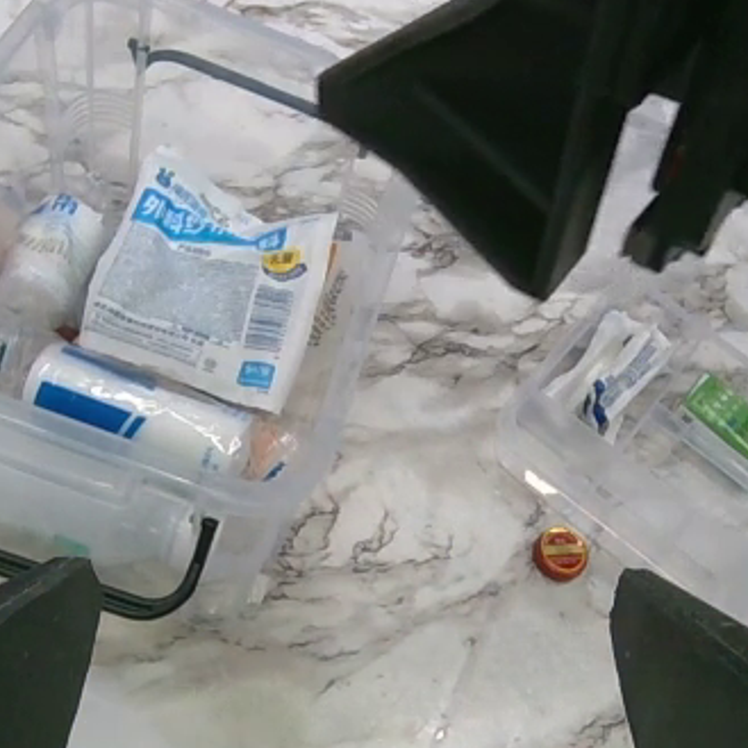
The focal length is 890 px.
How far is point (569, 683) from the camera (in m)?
0.40
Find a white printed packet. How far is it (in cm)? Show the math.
Location: (203, 292)
Edge pixels: (113, 243), (312, 319)
Apparent size = √((312 - 113)² + (319 - 243)²) = 213 px
True size ≈ 8.7 cm
Distance = focal length · true size / apparent size = 890 · 8.7 / 213 = 36.4 cm
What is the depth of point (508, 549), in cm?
42.2
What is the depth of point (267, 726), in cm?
35.1
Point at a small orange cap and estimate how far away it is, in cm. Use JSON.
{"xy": [562, 553], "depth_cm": 42.1}
